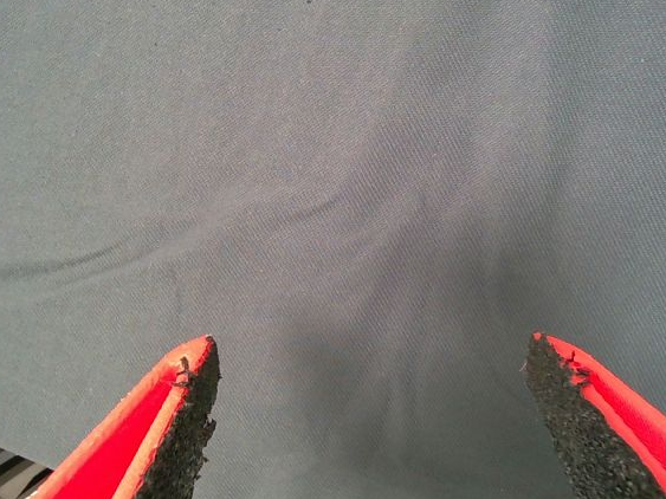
How far is the point at (x=456, y=312) from where the picture was taken?
15.1 cm
Check: the point at (x=457, y=387) nearer than 30 cm to camera?
yes
Quick one: depth of the point at (x=133, y=459)?
6.6 cm
Guess how far the point at (x=49, y=54) is from the lens.
14.5 cm
Measure how far the point at (x=133, y=459) and the point at (x=49, y=54) are from each other.
13.7 cm
How far is the point at (x=243, y=306) from where the picture was taken?
15.6 cm
From this vantage point, how far off is the point at (x=496, y=135)?
14.0 cm
Kindly provide the distance between the point at (x=496, y=135) and the point at (x=243, y=306).
9.9 cm
